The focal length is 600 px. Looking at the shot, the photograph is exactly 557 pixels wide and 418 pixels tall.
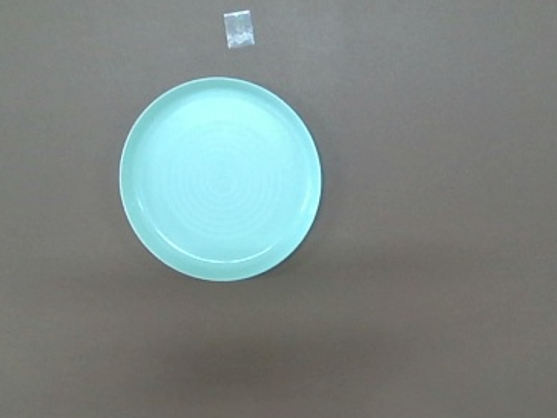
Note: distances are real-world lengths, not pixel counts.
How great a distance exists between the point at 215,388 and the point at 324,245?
18.5 cm

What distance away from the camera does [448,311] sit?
23.01 inches

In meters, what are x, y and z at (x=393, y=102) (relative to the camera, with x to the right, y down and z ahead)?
(0.105, -0.096, 0.556)

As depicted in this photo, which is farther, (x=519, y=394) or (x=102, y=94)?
(x=519, y=394)

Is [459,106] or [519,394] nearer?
[459,106]

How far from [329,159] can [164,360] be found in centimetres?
25.9

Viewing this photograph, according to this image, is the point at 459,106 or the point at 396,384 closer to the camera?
the point at 459,106

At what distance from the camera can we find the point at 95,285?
0.58 meters

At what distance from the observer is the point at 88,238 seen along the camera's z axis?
1.881 feet

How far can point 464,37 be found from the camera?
21.58 inches

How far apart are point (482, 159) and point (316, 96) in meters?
0.17

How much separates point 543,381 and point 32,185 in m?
0.54

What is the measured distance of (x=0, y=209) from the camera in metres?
0.57

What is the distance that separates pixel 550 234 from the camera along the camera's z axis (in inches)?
22.59

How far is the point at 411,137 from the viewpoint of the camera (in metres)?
0.56

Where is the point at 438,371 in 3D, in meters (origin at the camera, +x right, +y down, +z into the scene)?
(0.163, 0.165, 0.594)

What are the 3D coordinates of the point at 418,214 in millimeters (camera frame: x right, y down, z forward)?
(133, 6, 571)

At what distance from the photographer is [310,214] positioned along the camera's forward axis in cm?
55.8

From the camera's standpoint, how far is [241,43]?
549 mm

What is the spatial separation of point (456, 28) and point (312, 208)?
0.20m

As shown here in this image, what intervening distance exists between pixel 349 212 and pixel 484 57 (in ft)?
0.60
